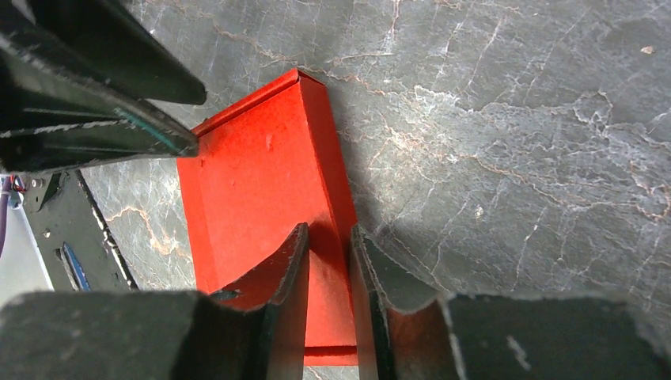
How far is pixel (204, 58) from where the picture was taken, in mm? 228 mm
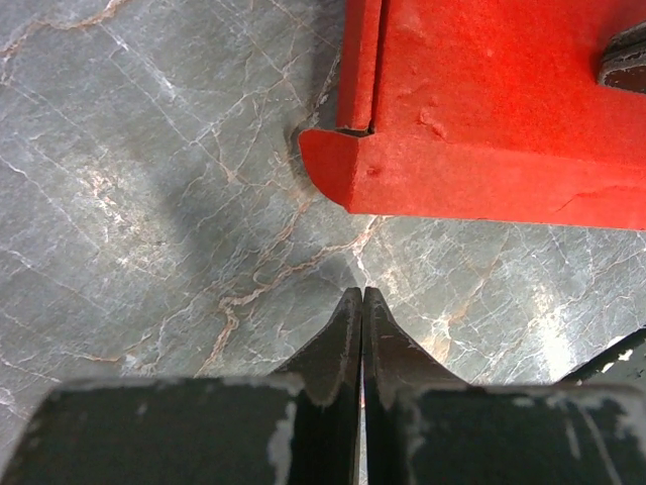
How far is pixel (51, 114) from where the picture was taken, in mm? 123 mm
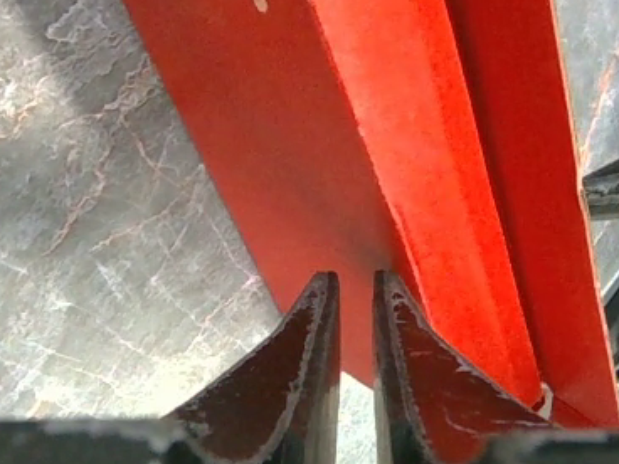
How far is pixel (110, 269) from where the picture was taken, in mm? 185 mm
